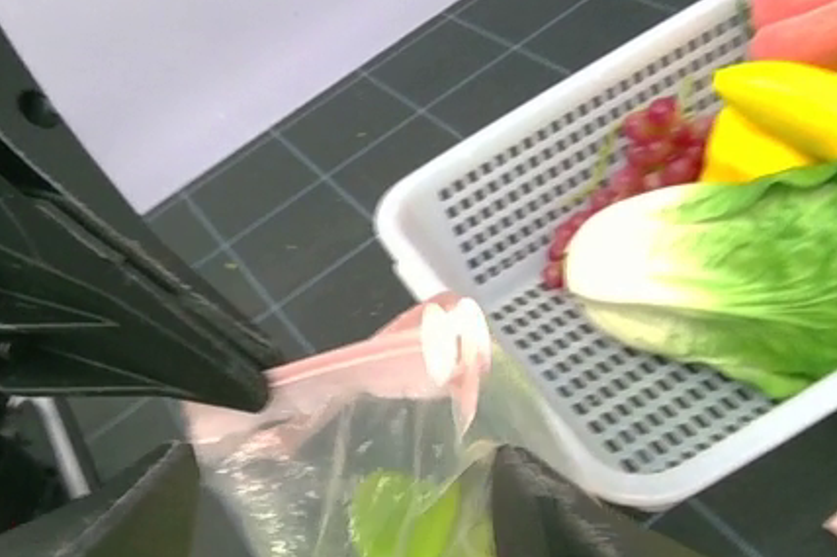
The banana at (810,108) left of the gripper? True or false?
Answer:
false
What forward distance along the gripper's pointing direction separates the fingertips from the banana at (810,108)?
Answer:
approx. 0.264 m
